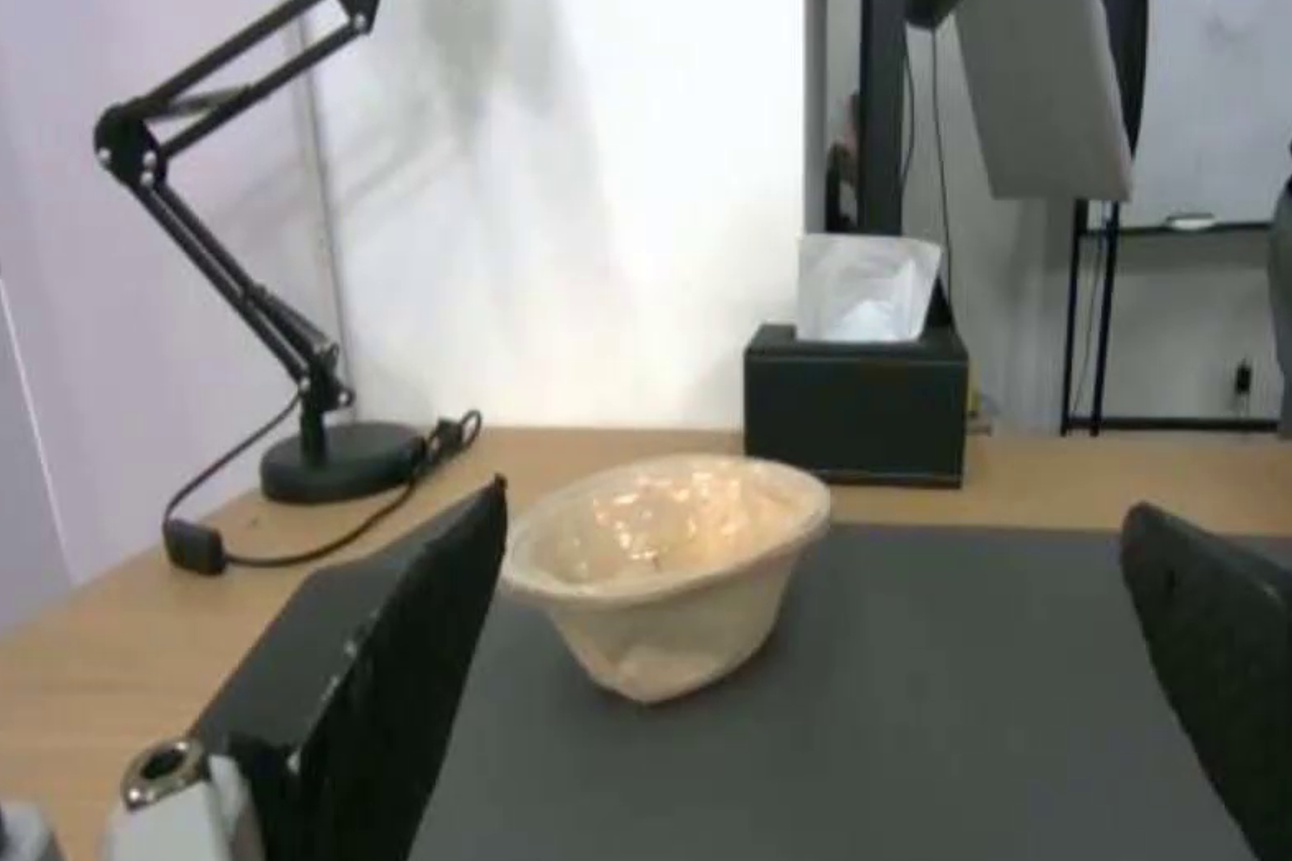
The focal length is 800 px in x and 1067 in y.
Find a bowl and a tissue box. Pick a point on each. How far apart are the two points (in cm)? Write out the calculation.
Bowl: pixel (633, 589), depth: about 39.6 cm
Tissue box: pixel (847, 411), depth: about 72.5 cm
Gap in the image plane: about 17.9 cm
Depth gap = 72.5 - 39.6 = 32.9 cm
Distance = sqrt(gap in the image plane^2 + depth gap^2) = sqrt(17.9^2 + 32.9^2) = 37.5 cm
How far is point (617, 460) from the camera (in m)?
0.817
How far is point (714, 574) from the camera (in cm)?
40.8
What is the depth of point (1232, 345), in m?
2.762
